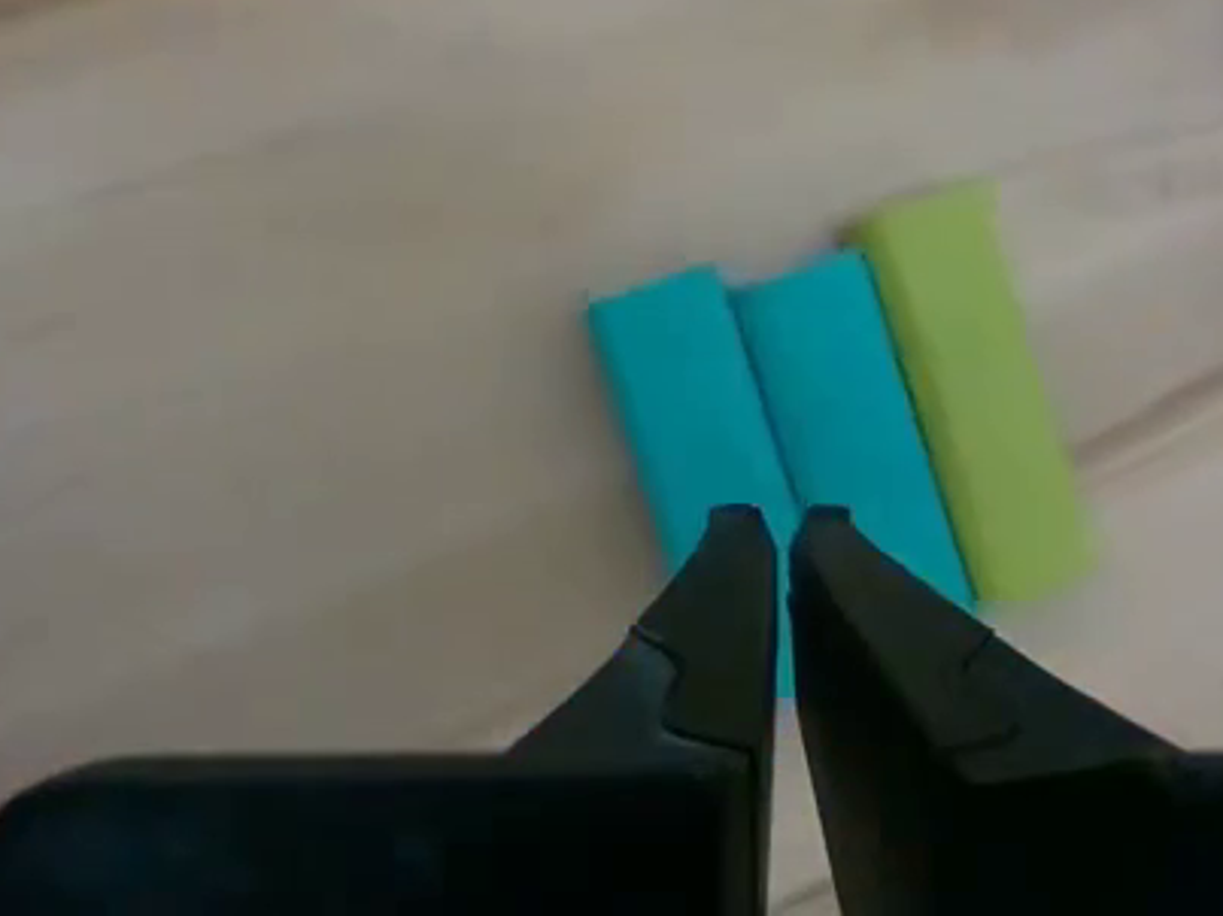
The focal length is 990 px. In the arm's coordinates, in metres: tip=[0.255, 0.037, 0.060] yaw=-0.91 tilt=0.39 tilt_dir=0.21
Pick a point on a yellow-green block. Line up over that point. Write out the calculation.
Yellow-green block: at (999, 456)
Spot straight below the gripper: (693, 492)
Gap right in the image: about 0.056 m
Gap up in the image: about 0.005 m
Image right, in the arm's axes = (cos(yaw), sin(yaw)) = (cos(-0.91), sin(-0.91)) = (0.614, -0.790)
Image up, in the arm's axes = (-sin(yaw), cos(yaw)) = (0.790, 0.614)
Move = gap right * image right + gap up * image up = 0.056 * (0.614, -0.790) + 0.005 * (0.790, 0.614) = (0.038, -0.041) m
New position = tip + move = (0.255, 0.037) + (0.038, -0.041) = (0.293, -0.004) m
Distance to move = sqrt(0.038^2 + (-0.041)^2) = 0.056 m
Lined up already (within 0.02 m)? 0.056 >= 0.02, so no
